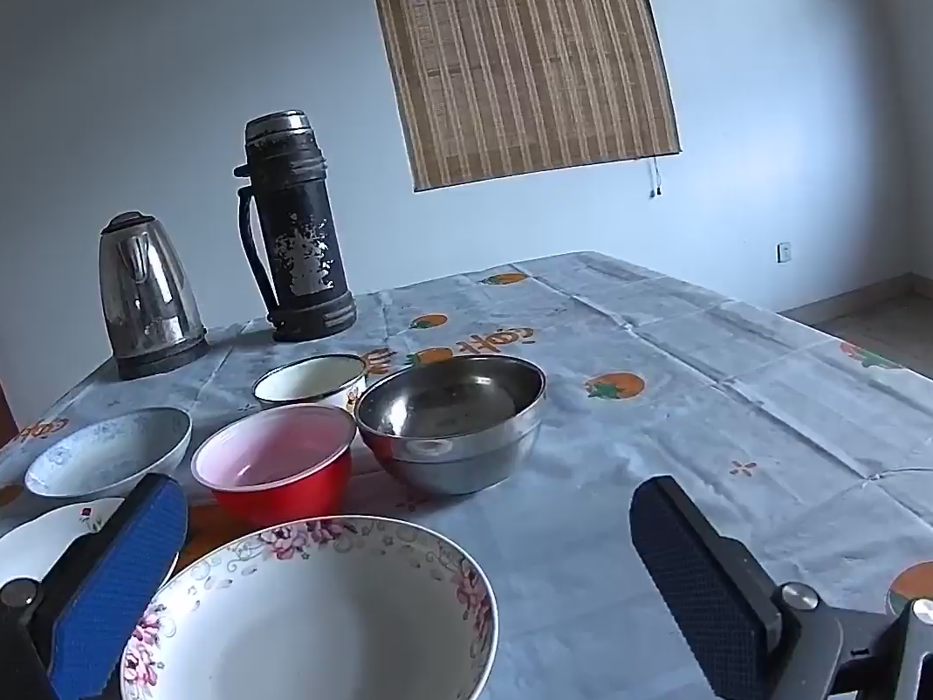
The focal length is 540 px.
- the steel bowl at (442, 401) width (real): 110mm
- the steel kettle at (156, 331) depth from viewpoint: 762mm
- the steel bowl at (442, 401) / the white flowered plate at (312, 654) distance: 211mm
